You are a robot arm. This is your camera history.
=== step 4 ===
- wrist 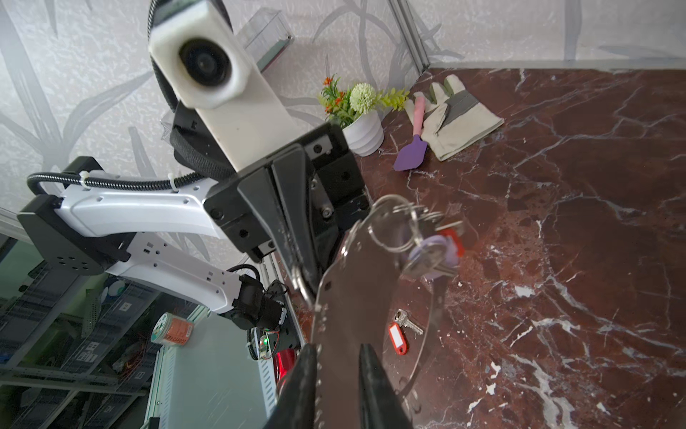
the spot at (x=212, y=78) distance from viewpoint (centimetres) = 11.6
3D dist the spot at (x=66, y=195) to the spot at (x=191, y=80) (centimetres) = 27.9
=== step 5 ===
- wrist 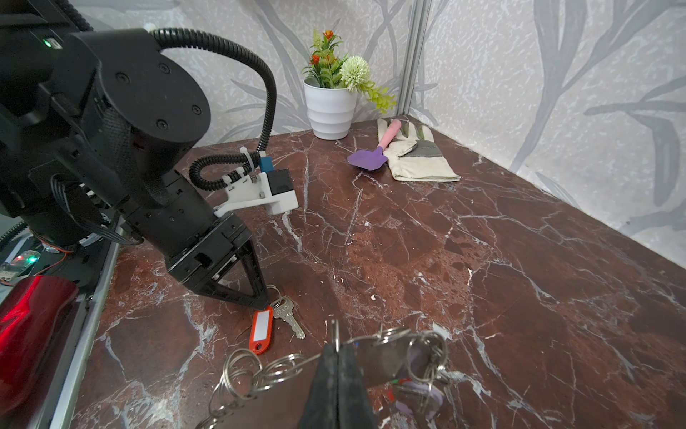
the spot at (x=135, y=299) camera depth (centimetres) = 28.1
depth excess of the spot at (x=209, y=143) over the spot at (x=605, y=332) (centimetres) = 37.6
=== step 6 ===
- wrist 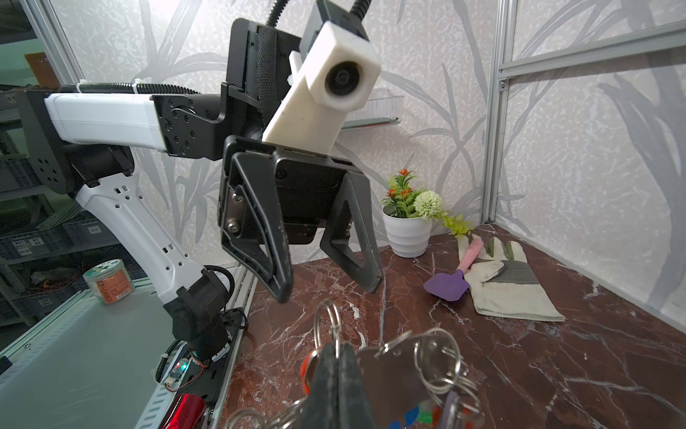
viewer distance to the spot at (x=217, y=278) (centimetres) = 43.3
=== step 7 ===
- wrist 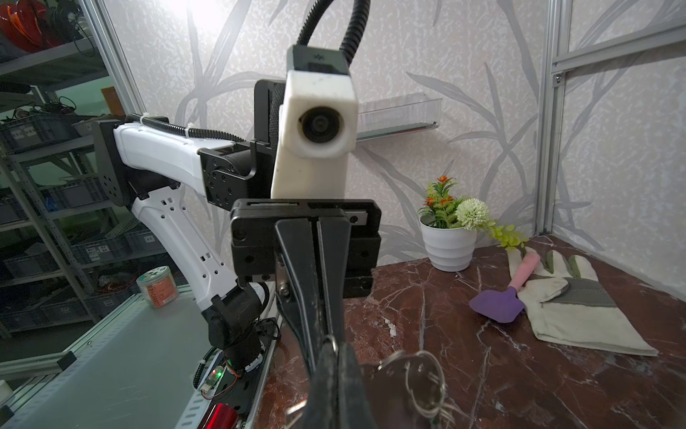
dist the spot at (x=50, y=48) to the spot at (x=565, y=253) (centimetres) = 292.4
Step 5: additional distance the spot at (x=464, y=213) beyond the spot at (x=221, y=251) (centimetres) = 20.6
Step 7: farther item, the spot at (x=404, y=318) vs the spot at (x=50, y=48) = spot at (x=50, y=48)
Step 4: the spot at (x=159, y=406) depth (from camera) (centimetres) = 69.5
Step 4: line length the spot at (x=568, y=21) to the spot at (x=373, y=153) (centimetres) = 43.1
